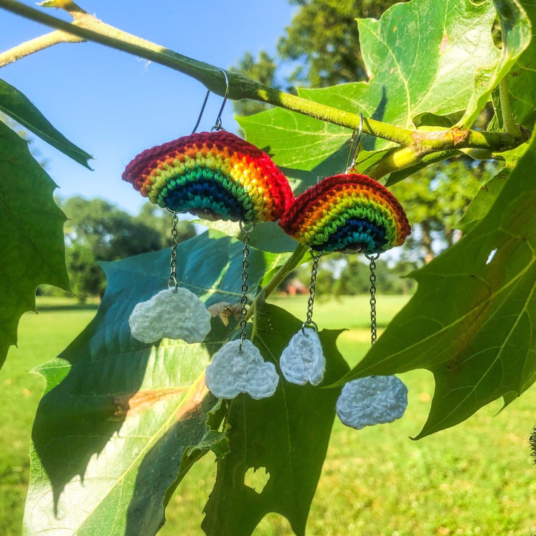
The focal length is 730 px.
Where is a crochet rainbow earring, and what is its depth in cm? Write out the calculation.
Position in the image: (216, 195)
Opposite edges: (222, 70), (235, 394)
Size in the image = √((235 − 222)² + (394 − 70)²) = 324 px
Actual size ≈ 7.8 cm
Depth = focal length × actual size / size in the image = 730 × 7.8 / 324 = 17.6 cm
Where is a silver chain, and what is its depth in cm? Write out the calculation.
Position in the image: (245, 280)
Opposite edges: (240, 351), (251, 222)
Size in the image = √((251 − 240)² + (351 − 222)²) = 129 px
Actual size ≈ 3.3 cm
Depth = focal length × actual size / size in the image = 730 × 3.3 / 129 = 18.7 cm
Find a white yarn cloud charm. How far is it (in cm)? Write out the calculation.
Position in the image: (170, 318)
Opposite edges: (128, 320), (210, 314)
Size in the image = √((210 − 128)² + (320 − 314)²) = 82 px
Actual size ≈ 2.1 cm
Depth = focal length × actual size / size in the image = 730 × 2.1 / 82 = 18.7 cm
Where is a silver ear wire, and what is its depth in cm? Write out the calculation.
Position in the image: (221, 109)
Opposite edges: (192, 133), (226, 72)
Size in the image = √((226 − 192)² + (133 − 72)²) = 70 px
Actual size ≈ 1.8 cm
Depth = focal length × actual size / size in the image = 730 × 1.8 / 70 = 18.8 cm
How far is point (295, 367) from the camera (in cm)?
18.1
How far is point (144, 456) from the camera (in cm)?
21.0
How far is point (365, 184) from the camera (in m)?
0.176
